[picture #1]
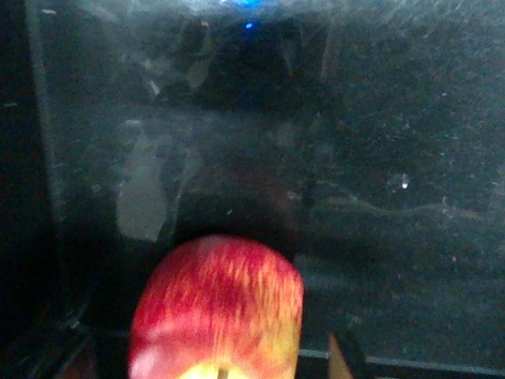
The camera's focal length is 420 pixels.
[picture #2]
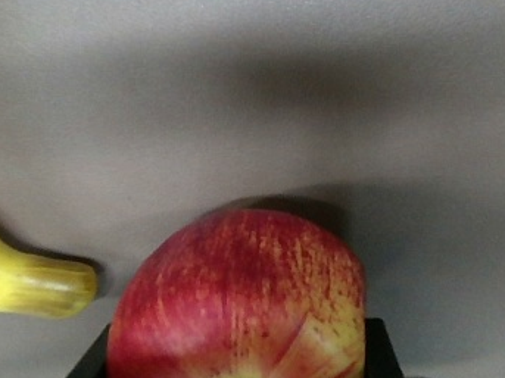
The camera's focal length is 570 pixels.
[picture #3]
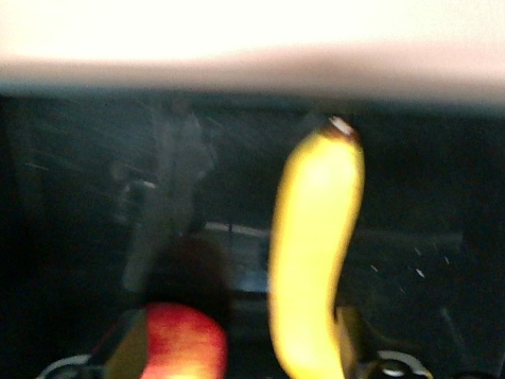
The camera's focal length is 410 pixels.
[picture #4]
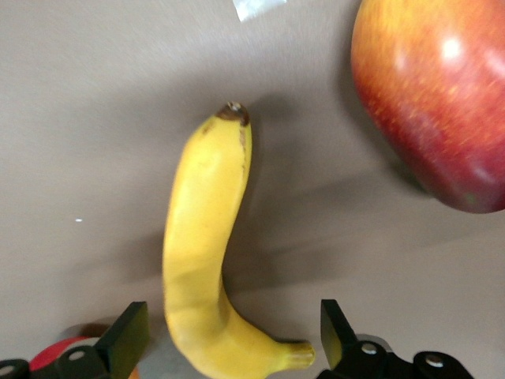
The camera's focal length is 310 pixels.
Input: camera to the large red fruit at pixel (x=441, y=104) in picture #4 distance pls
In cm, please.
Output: Approximately 11.1 cm
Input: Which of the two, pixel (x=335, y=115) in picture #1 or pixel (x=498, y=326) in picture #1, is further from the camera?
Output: Pixel (x=498, y=326) in picture #1
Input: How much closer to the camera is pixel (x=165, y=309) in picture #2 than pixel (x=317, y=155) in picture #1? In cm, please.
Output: 4.1 cm
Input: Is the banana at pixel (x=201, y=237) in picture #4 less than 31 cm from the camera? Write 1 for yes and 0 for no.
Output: 1
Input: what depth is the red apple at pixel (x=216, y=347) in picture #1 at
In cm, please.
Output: Approximately 14.6 cm
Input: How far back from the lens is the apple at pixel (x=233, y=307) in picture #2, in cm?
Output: Approximately 12.7 cm
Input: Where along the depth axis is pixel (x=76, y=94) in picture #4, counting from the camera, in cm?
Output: Approximately 15.5 cm
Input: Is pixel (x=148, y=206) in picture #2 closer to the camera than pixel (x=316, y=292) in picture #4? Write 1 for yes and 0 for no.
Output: 1
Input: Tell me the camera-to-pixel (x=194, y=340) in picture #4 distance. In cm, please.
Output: Approximately 17.1 cm
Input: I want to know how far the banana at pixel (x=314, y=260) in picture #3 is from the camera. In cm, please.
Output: Approximately 20.4 cm
